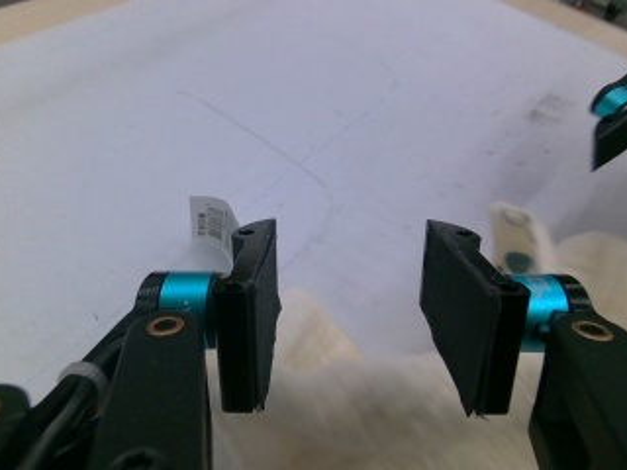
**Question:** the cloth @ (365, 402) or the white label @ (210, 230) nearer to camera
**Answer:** Of the cloth @ (365, 402) and the white label @ (210, 230), the one in front from the camera's view is the cloth.

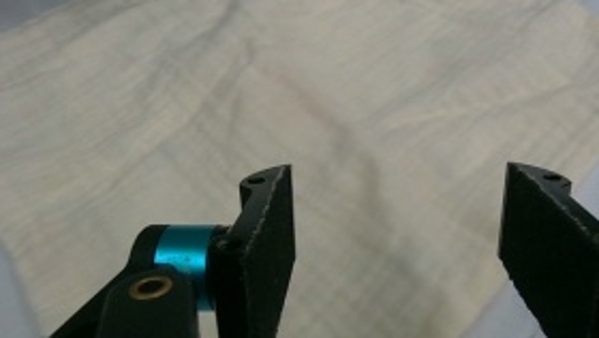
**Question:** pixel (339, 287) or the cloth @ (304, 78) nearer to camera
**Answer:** Of pixel (339, 287) and the cloth @ (304, 78), the one in front from the camera's view is pixel (339, 287).

